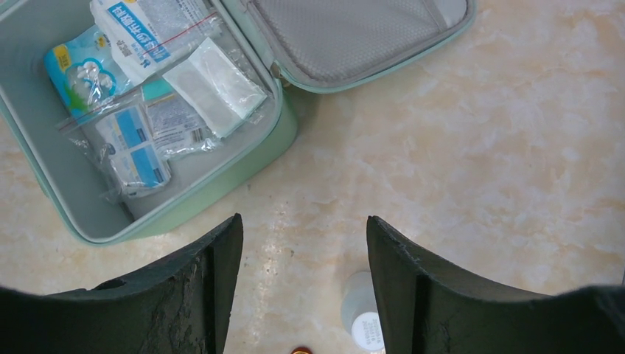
1. If the white bottle @ (359, 309) were put where the medicine kit @ (146, 110) is and the medicine kit @ (146, 110) where the white bottle @ (359, 309) is, would the medicine kit @ (146, 110) be moving toward the camera?
yes
2. Pushing it toward the image centre, which direction does the medicine kit @ (146, 110) go: right or left?
right
3. The medicine kit @ (146, 110) never gets reached by a sideways scan starting at the image centre if the scan goes which way, right or left?
right
